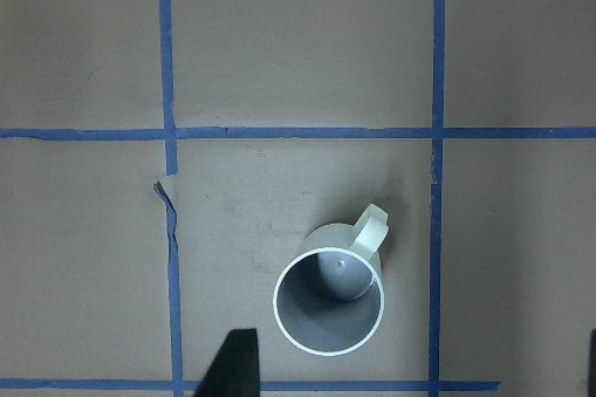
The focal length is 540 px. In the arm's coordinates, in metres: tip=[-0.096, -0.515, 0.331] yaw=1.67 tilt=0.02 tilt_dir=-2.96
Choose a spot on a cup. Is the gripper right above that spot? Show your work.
Cup: pixel (329, 294)
Spot straight below the gripper: (392, 179)
Offset right in the image ≈ -0.059 m
Offset up in the image ≈ -0.106 m
Image right, in the arm's axes = (cos(yaw), sin(yaw)) = (cos(1.67), sin(1.67)) = (-0.099, 0.995)
Image up, in the arm's axes = (-sin(yaw), cos(yaw)) = (-0.995, -0.099)
Move = offset right × image right + offset up × image up = -0.059 × (-0.099, 0.995) + (-0.106) × (-0.995, -0.099) = (0.111, -0.048) m
Target = tip + move = (-0.096, -0.515) + (0.111, -0.048) = (0.015, -0.563) m
Length of the move = √(0.111² + (-0.048)²) = 0.121 m
Lined up (within 0.02 m)? 0.121 ≥ 0.02, so no
